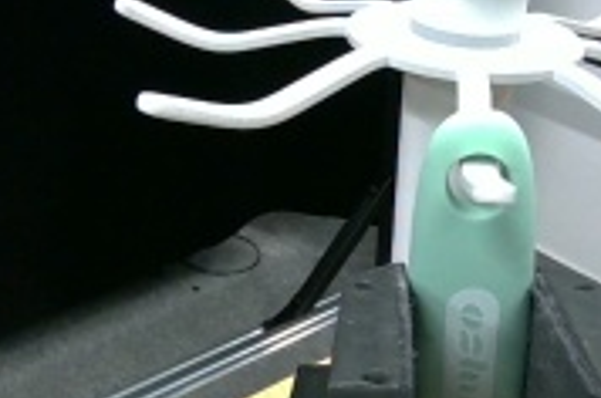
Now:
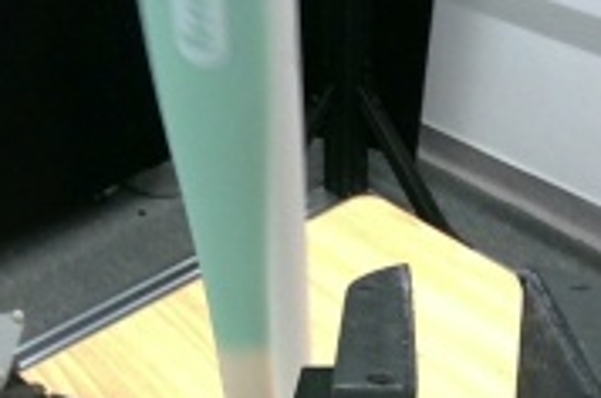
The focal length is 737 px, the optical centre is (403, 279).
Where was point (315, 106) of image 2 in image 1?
[373, 197]
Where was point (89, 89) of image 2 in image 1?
[159, 171]
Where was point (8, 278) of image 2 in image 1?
[63, 346]
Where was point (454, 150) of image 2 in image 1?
hidden
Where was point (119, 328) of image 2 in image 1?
out of view
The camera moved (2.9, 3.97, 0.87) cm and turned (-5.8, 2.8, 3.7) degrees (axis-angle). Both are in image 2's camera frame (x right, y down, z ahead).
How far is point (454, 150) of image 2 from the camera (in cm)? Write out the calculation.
Match in image 1: hidden, so can't triangulate
Depth by eye ≈ 192.3 cm
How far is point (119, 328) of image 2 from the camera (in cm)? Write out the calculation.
Match in image 1: out of view, so can't triangulate
Depth by eye ≈ 58.6 cm
